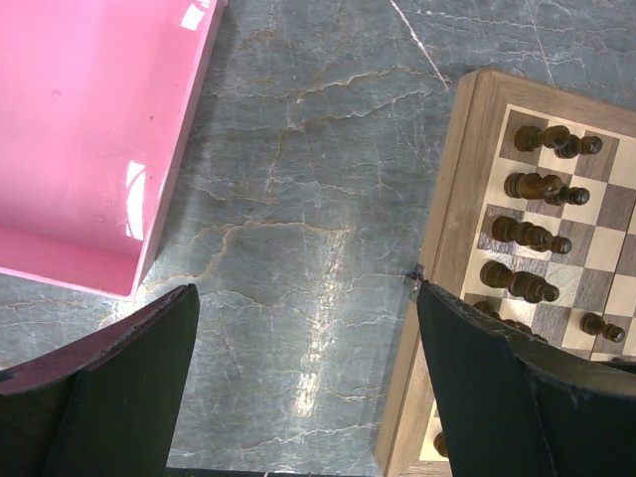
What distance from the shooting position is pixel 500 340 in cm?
9.2

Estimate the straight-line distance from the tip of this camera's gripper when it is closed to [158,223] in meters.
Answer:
0.102

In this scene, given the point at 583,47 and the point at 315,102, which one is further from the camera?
the point at 583,47

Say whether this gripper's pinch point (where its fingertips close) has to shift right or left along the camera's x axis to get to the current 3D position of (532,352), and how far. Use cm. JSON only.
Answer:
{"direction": "right", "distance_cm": 4.7}

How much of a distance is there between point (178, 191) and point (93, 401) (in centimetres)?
19.9

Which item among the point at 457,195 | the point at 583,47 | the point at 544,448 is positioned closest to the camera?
the point at 544,448

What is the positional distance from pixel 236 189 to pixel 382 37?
0.134m

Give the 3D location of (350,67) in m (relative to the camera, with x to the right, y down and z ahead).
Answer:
(0.020, -0.109, 0.272)

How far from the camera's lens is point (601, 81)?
315 millimetres

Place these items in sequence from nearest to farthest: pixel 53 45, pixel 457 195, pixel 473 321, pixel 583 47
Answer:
pixel 473 321
pixel 53 45
pixel 457 195
pixel 583 47

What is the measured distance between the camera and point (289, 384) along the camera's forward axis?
299mm

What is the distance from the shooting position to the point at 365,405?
0.316 metres

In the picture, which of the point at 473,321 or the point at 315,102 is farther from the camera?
the point at 315,102

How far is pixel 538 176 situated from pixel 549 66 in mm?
95

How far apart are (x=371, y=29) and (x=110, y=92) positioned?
0.162 meters

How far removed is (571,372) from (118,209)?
0.795 ft

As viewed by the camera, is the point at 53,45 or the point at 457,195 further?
the point at 457,195

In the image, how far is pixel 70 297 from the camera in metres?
0.256

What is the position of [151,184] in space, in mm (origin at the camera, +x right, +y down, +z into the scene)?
(-98, -32, 252)

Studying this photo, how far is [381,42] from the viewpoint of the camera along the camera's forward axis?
0.274 metres

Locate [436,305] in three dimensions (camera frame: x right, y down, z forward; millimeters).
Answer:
(35, 20, 127)

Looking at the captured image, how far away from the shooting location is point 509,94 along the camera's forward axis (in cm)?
27.2

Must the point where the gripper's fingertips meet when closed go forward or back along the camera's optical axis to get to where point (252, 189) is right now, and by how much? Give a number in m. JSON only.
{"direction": "forward", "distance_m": 0.122}

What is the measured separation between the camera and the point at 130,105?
0.243 m

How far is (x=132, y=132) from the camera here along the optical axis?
24.6 cm

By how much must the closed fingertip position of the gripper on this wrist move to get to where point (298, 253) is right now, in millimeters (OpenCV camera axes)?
(-9, -9, 135)

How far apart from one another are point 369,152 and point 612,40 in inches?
7.97
